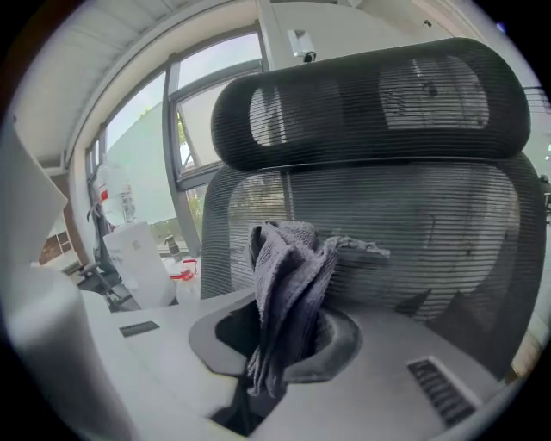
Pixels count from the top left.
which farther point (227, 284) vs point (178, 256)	Point (178, 256).
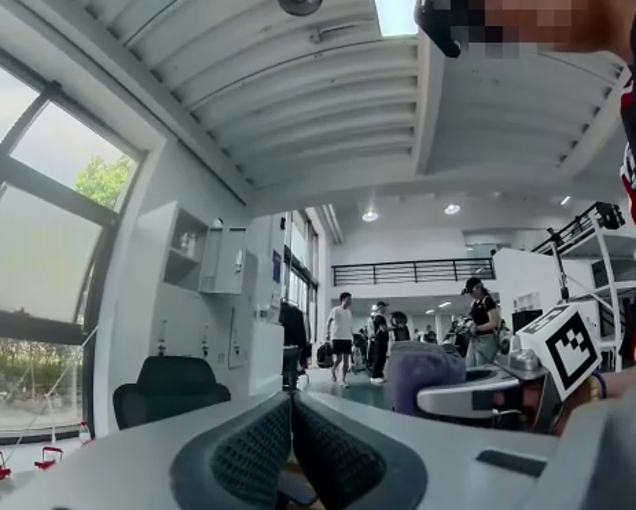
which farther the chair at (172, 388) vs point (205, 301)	Point (205, 301).
